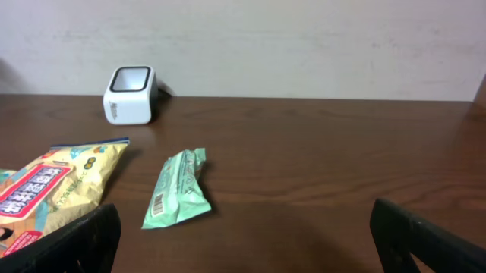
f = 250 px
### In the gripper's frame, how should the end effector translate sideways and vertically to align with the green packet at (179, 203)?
7.0cm to the left, then 11.5cm down

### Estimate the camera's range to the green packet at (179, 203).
27.9cm

